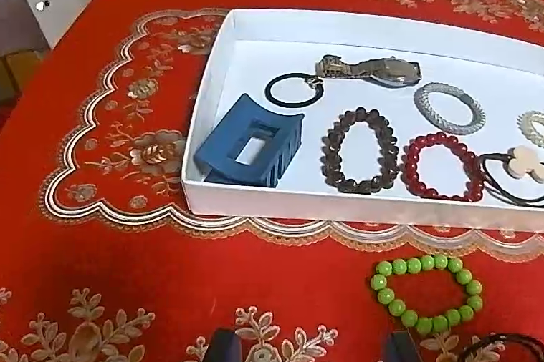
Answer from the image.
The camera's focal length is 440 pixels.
- Suppose the white tray at column 512, row 76 moved straight down the image without any sideways drift. Would it end up in the right half of the frame?
- Yes.
- If the camera rolled a half turn around its lens axis, which side of the image would the red floral cloth at column 78, row 290 be on, left or right?
- Right.
